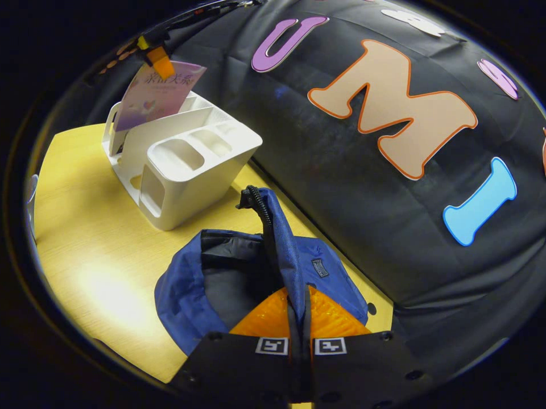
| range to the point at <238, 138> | 37.7 cm |
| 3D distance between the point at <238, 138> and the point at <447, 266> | 72.0 cm |
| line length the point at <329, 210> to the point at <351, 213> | 7.1 cm |
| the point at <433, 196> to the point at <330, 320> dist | 44.7 cm |
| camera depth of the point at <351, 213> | 48.1 cm |
